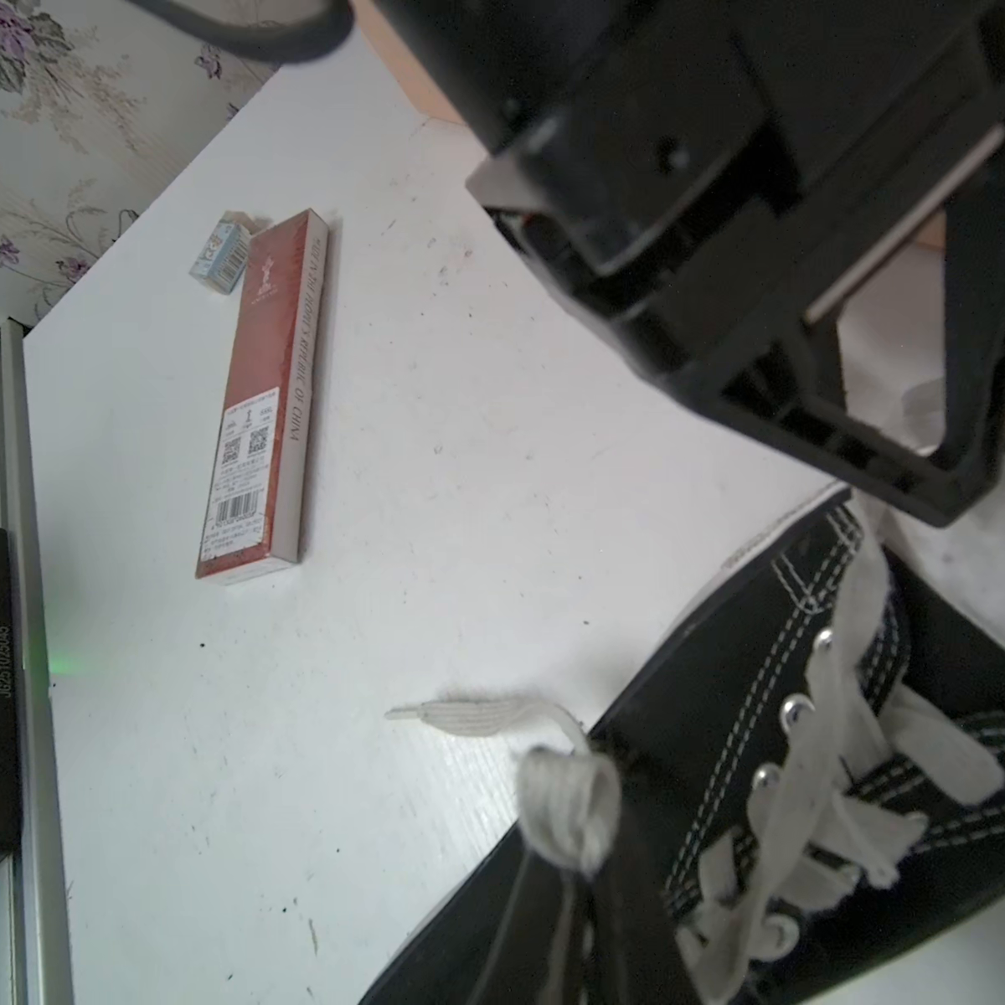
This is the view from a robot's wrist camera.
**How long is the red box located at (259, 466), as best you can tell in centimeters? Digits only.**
19.1

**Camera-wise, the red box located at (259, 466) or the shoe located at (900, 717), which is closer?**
shoe

